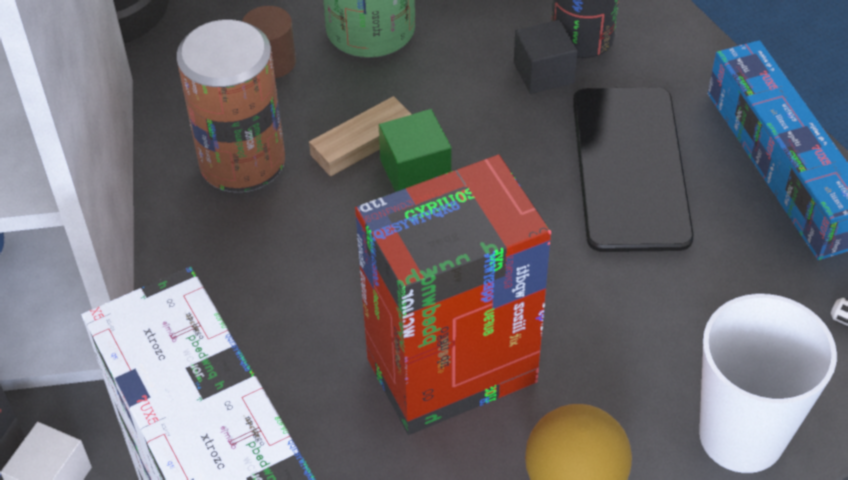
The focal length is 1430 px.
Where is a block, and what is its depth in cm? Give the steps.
Position in the image: (354, 137)
Edge pixels: (316, 160), (408, 111)
Size in the image = √((408 - 316)² + (160 - 111)²) = 104 px
Physical size ≈ 8.3 cm
Depth = focal length × physical size / size in the image = 1430 × 8.3 / 104 = 114.1 cm
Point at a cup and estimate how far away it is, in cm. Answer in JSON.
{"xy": [761, 365], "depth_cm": 92.8}
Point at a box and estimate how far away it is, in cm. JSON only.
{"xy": [453, 291], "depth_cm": 84.3}
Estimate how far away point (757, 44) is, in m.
1.104
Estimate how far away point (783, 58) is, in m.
2.215
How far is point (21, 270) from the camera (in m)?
1.021
